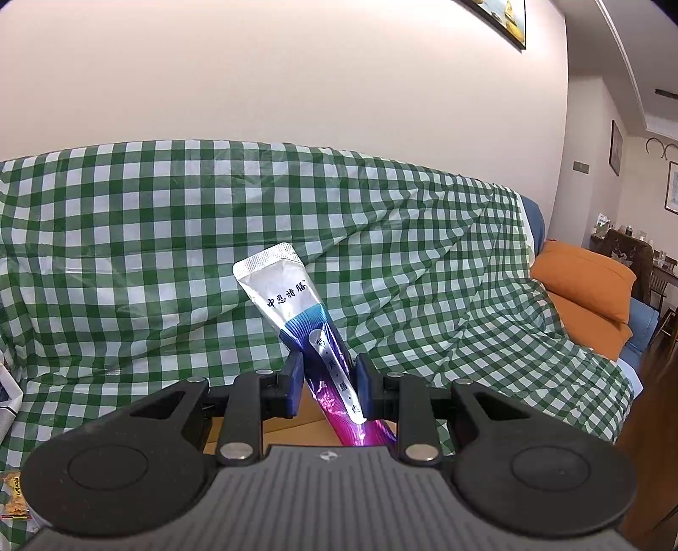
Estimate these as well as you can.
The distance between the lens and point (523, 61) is 1067 mm.
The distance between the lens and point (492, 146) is 1098 mm.
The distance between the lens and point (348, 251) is 726 mm.
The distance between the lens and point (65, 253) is 421 mm.
